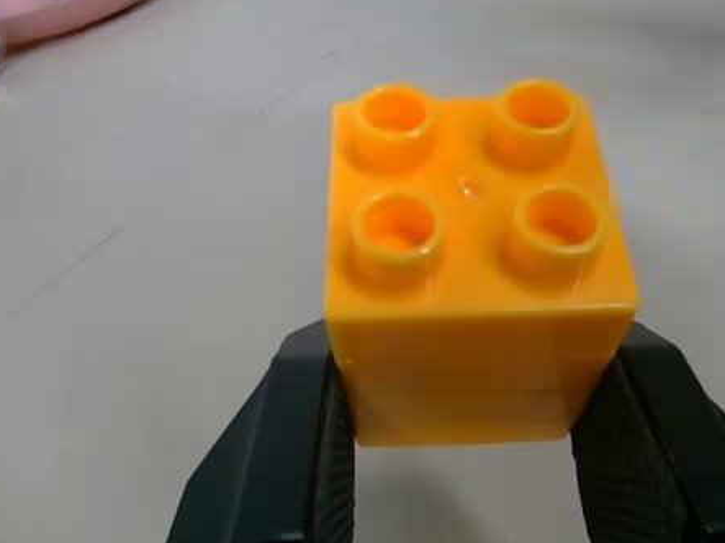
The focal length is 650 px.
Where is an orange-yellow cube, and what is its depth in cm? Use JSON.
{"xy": [481, 282], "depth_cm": 7.1}
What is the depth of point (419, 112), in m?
0.081
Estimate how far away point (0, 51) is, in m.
0.402
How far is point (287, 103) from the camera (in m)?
0.278
